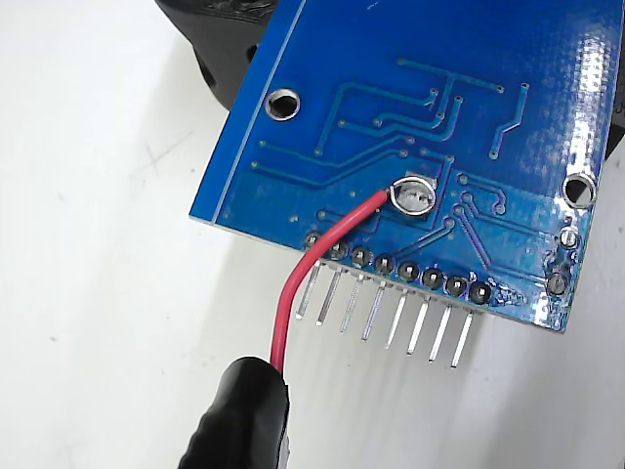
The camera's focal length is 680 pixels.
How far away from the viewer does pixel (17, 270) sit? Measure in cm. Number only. 24.4
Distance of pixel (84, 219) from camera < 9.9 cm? no
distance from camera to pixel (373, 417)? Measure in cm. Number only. 21.2
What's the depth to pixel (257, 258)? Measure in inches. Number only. 9.1
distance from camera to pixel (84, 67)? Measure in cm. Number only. 26.5
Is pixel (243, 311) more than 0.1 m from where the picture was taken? yes
